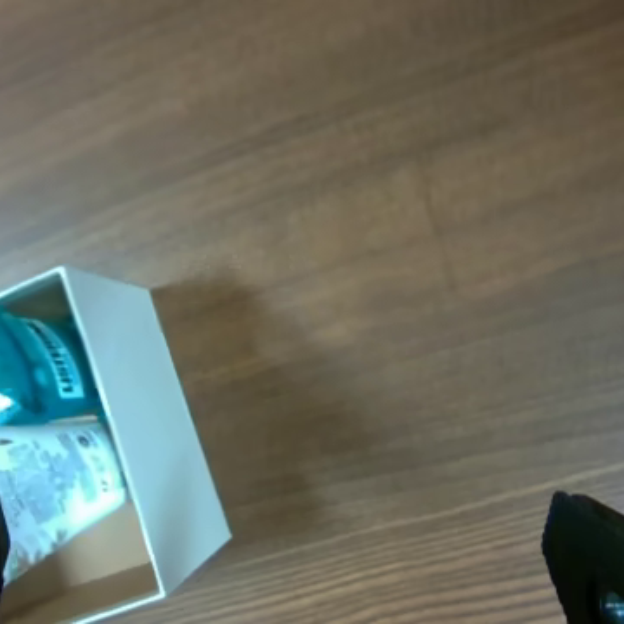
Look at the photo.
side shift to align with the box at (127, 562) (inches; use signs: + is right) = -4.5
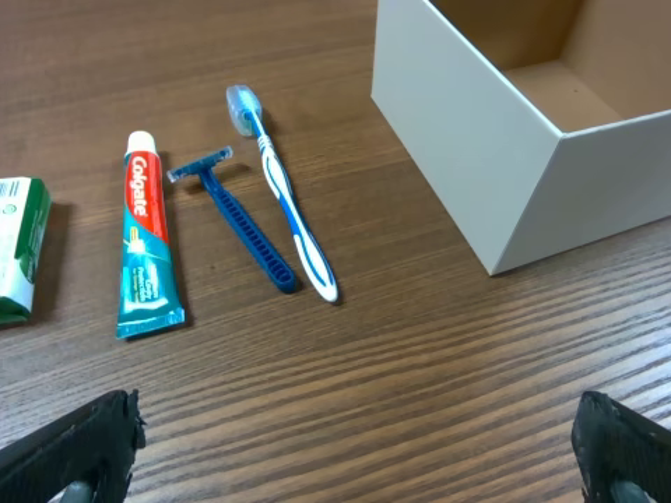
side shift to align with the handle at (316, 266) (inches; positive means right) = -0.9
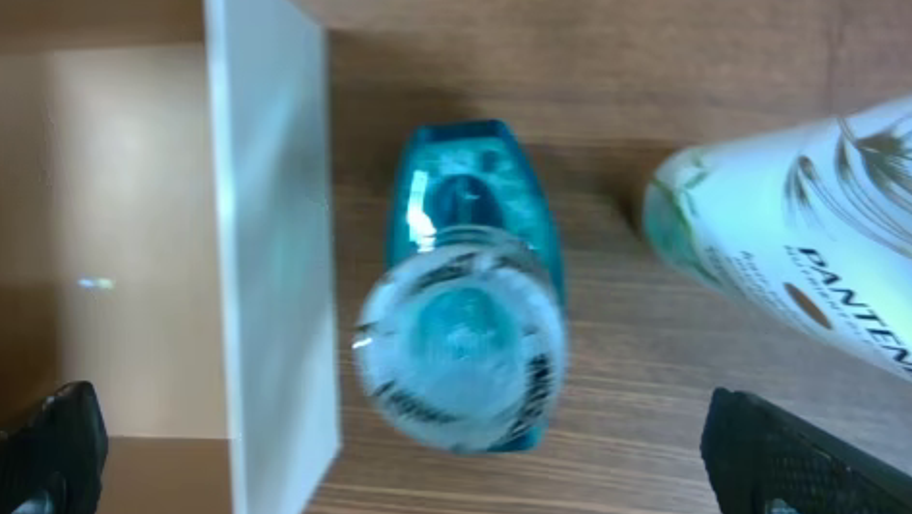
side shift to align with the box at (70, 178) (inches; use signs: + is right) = -6.4
